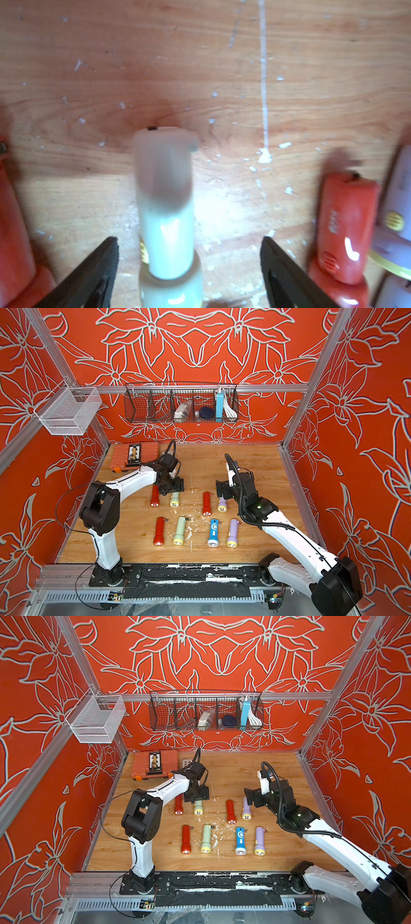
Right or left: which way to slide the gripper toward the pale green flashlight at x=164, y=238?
left
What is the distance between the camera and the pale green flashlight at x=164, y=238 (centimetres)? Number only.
10.5
